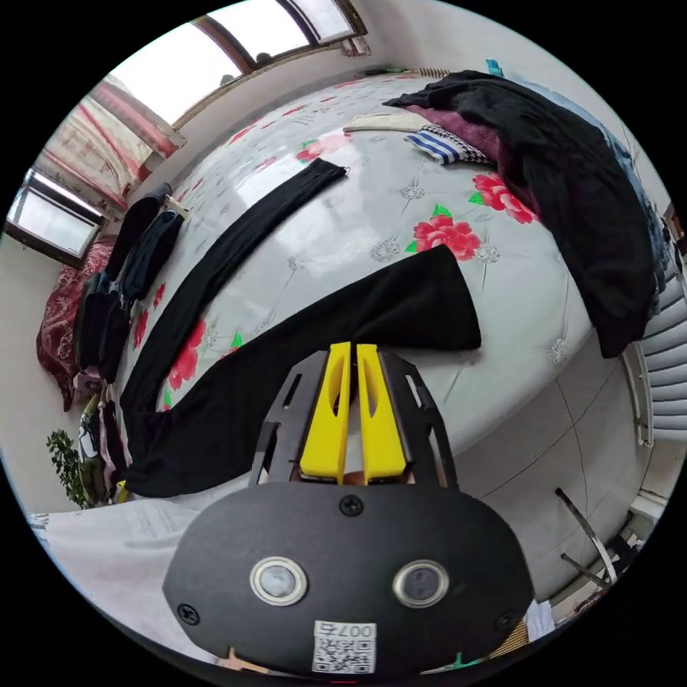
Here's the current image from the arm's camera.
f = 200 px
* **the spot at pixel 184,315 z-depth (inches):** 13.2
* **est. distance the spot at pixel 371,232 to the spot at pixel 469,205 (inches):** 5.9
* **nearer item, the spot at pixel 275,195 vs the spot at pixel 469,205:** spot at pixel 469,205
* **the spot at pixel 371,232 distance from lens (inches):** 9.4
